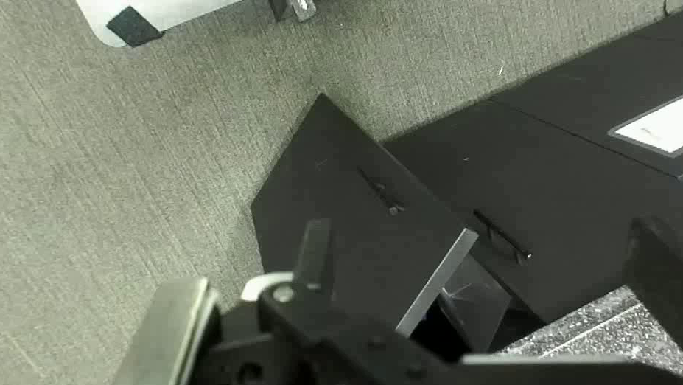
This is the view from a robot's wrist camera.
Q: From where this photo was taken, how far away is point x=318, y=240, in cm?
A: 14.2
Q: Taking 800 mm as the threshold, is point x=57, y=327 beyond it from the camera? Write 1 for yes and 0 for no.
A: 1
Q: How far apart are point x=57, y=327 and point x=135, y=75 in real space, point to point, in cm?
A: 62.8
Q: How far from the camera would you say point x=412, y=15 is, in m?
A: 1.252
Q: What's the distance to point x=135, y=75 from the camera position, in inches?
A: 46.0
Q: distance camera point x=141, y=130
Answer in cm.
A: 121.0
